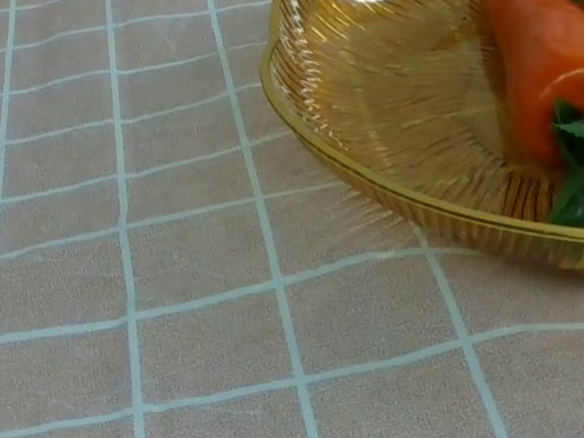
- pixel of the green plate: No green plate visible
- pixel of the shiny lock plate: Shiny lock plate not found
